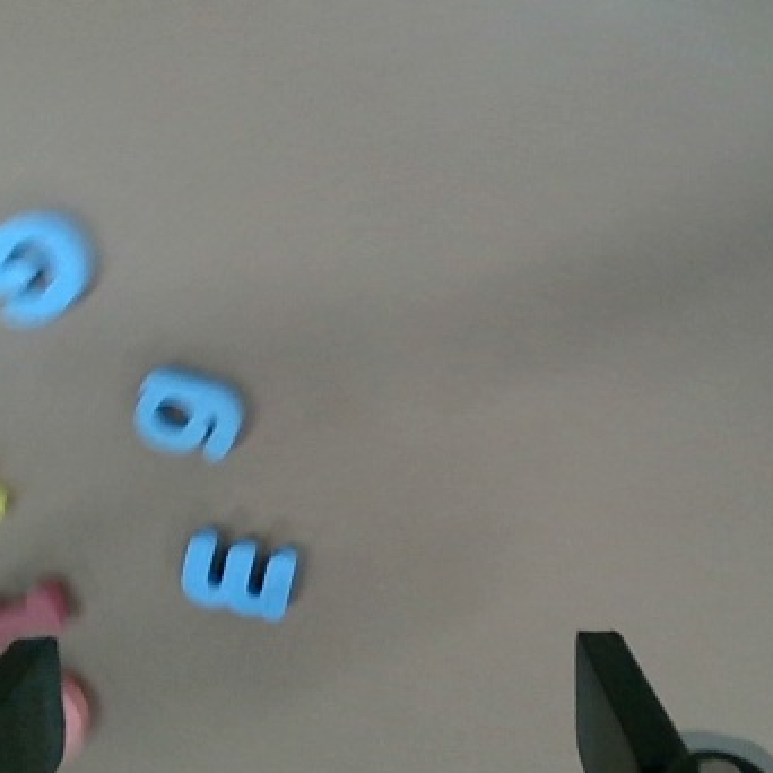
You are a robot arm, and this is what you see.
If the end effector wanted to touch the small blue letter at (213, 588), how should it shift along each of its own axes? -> 4.3 centimeters to the left; 4.2 centimeters down; 12.6 centimeters forward
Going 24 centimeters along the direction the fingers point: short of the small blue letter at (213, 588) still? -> no
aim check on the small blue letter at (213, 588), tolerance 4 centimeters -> no
